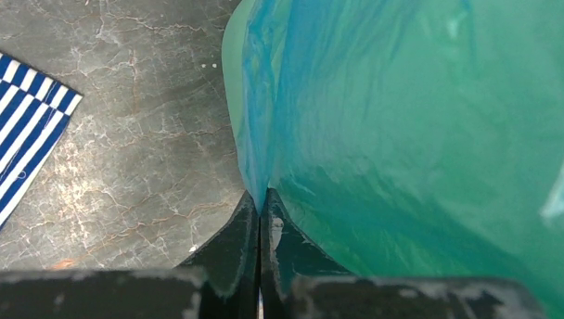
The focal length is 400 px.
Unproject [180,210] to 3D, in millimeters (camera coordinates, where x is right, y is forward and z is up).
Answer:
(-72, 282, -36)

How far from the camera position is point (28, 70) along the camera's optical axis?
0.226 meters

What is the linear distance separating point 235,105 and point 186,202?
7.7 centimetres

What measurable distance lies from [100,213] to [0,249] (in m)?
0.064

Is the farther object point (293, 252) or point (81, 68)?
point (81, 68)

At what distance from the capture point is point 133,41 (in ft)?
0.807

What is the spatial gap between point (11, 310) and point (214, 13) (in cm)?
25.3

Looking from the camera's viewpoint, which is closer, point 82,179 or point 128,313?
point 128,313

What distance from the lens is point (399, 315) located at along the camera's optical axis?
0.032 meters

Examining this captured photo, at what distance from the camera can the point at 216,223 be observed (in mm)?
294

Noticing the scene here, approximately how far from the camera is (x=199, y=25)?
0.844ft

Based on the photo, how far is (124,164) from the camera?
26.2cm

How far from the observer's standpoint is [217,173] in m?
0.285

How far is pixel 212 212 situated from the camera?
0.954 feet

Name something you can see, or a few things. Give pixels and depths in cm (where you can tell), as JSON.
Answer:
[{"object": "trash bag", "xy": [423, 91]}, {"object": "bin", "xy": [231, 82], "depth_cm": 27.2}]

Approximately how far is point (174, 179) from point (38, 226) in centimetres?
9.1

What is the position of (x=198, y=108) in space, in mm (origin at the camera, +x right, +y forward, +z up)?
(-57, 270, 35)
